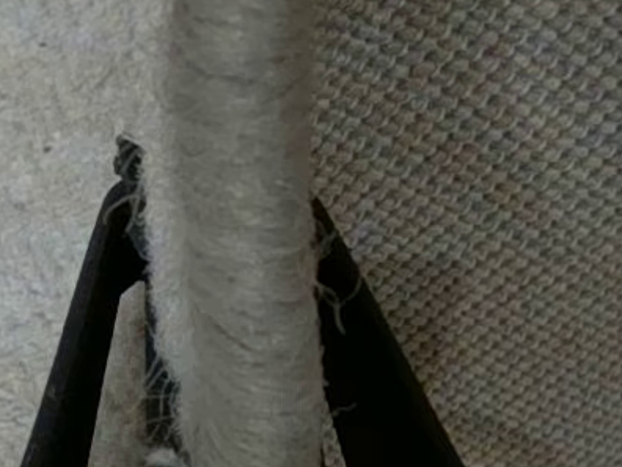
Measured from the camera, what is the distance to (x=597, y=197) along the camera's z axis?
28.0 centimetres

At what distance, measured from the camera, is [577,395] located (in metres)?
0.32

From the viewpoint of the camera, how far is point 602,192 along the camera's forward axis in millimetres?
279

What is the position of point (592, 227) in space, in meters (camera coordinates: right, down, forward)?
(0.072, -0.002, 0.285)

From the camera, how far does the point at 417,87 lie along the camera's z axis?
0.26 meters

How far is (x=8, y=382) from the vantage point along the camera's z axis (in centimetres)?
34.1

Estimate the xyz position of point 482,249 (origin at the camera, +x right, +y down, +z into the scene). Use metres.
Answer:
(0.044, 0.004, 0.285)

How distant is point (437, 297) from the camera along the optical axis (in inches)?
11.46

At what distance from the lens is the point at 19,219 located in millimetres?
305

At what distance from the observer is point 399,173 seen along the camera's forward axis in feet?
0.88

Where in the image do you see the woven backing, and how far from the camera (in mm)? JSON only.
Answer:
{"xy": [607, 66], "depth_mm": 259}
